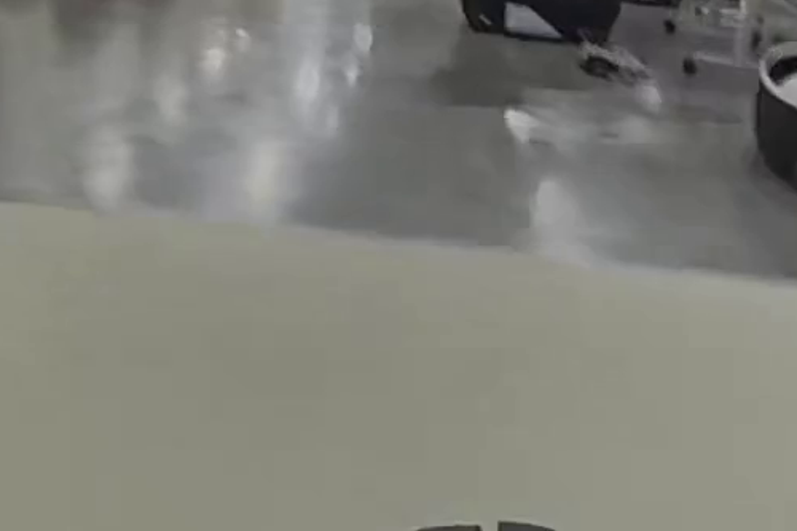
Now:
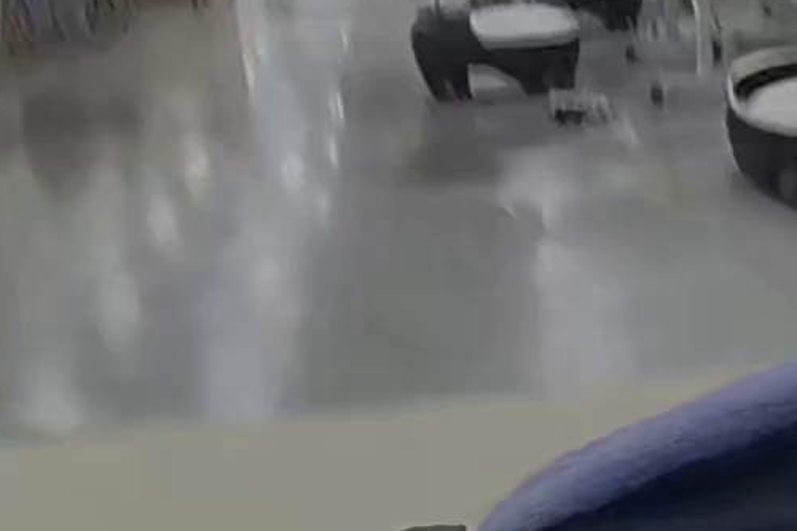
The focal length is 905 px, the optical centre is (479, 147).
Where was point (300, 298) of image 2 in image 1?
[298, 181]
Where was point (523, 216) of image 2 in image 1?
[535, 148]
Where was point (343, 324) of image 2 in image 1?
[336, 213]
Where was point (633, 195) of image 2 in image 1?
[648, 151]
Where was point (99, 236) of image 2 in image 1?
[106, 91]
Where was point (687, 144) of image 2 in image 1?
[711, 116]
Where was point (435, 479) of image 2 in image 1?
[415, 310]
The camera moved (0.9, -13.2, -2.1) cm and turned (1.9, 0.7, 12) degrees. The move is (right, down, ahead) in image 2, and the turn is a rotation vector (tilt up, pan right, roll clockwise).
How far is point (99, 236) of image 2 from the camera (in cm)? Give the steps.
Match in image 1: (106, 91)
Lens distortion: too large to triangulate
Estimated depth ≈ 284.4 cm
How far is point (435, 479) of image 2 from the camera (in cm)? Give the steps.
Match in image 1: (415, 310)
Lens distortion: too large to triangulate
Estimated depth ≈ 82.4 cm
